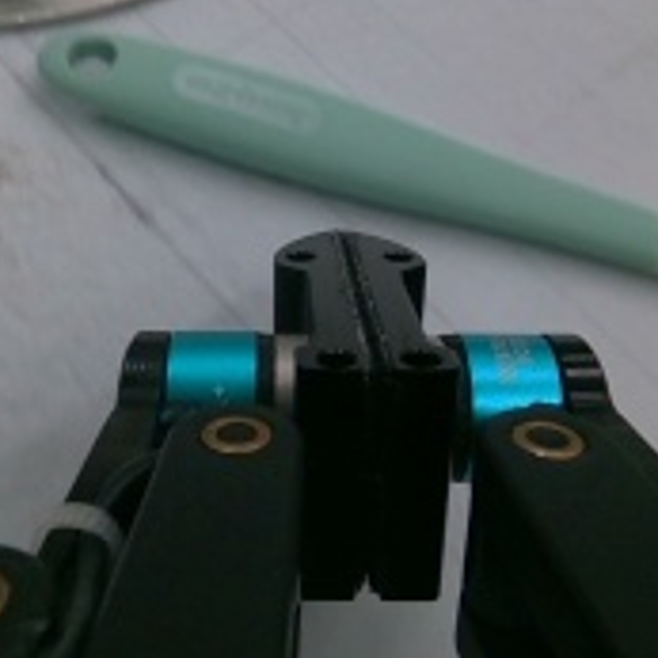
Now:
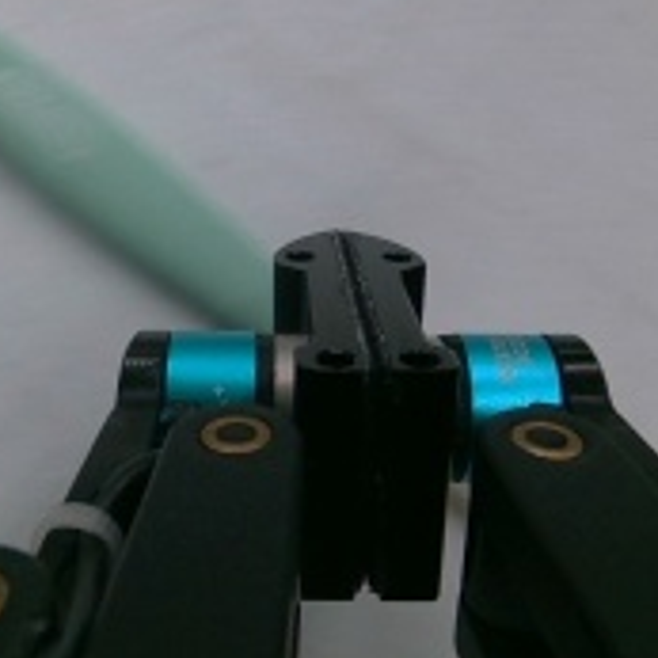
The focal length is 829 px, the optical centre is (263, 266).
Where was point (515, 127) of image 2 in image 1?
out of view
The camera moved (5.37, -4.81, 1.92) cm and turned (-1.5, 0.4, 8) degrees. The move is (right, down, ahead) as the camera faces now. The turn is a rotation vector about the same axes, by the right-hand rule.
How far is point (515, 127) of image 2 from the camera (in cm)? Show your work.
In image 1: out of view, so can't triangulate
Estimated depth ≈ 15.8 cm
